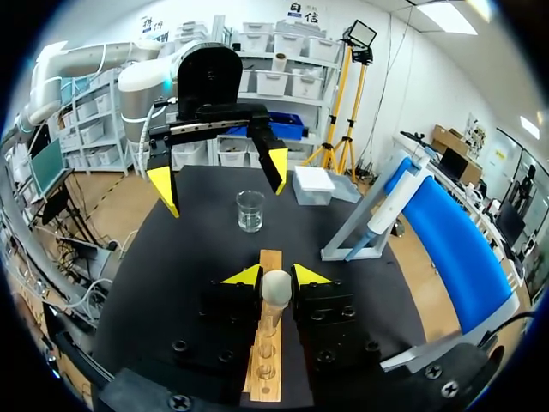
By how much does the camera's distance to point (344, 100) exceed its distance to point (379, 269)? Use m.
1.54 m

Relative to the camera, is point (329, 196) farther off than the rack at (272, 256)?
yes

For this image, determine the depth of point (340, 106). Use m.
1.95 m

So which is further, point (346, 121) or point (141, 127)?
point (346, 121)

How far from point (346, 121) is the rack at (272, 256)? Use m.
2.29 m

